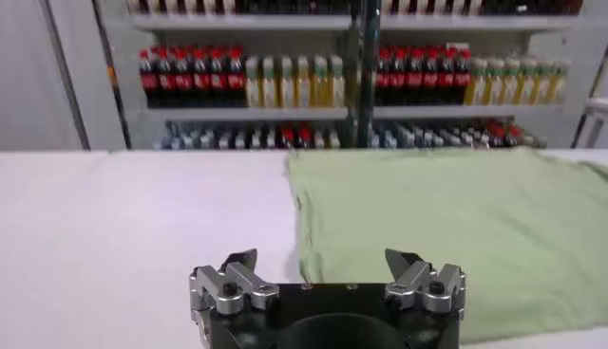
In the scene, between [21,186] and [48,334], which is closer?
[48,334]

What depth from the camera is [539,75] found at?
1.354 meters

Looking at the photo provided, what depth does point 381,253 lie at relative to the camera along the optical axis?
0.381m

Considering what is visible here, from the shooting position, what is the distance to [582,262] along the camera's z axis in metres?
0.366

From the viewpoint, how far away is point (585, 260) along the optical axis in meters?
0.370

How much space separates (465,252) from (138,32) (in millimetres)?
1684

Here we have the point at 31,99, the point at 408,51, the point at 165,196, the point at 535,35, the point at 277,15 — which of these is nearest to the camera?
the point at 165,196

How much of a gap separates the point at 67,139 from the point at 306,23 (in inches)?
70.30

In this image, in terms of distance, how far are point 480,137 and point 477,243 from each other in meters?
1.276

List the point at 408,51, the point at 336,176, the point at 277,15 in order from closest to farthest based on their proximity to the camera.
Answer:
1. the point at 336,176
2. the point at 277,15
3. the point at 408,51

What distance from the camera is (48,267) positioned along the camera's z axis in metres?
0.353

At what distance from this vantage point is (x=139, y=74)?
1.315 meters

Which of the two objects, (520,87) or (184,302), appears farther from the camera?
(520,87)

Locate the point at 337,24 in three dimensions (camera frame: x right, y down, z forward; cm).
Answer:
(13.3, -61.6, 123.6)

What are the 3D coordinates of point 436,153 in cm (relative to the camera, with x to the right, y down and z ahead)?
(28.1, -5.6, 66.3)

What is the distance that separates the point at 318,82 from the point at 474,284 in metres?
1.137

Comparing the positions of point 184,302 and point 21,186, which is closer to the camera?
point 184,302

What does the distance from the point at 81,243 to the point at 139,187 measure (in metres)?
0.145

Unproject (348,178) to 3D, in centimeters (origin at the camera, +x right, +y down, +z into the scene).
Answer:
(7.8, -0.1, 55.8)

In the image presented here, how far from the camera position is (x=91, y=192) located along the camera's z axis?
0.503 meters

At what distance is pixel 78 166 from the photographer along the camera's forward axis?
59.1 cm

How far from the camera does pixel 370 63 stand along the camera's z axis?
1207 millimetres

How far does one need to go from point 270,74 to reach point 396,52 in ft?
1.808
